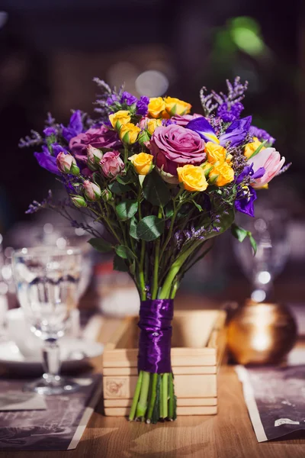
Would the flower bouquet make it through a 9.1 centimetres-wide passage? Yes or no?
Answer:
No.
With the gripper opened to 4 centimetres, will the gold vase fit between the fingers? Yes or no?
Answer:
No.
Along whichever side is longest, how long is the purple satin ribbon?
Answer:
Approximately 7.5 centimetres.
length the wine glass at (49, 304) please
Answer:
Approximately 16.8 centimetres.
What is the depth value of the purple satin ribbon?
Answer:
Approximately 97.6 centimetres.
Could you tell me how long the flower bouquet is in the real world?
Answer:
Approximately 31.7 centimetres.
Next: overall length of the wooden slat at (175, 357).
Answer:
Approximately 11.6 centimetres.
What's the grasp width for the purple satin ribbon?
Answer:
Approximately 3.2 centimetres.
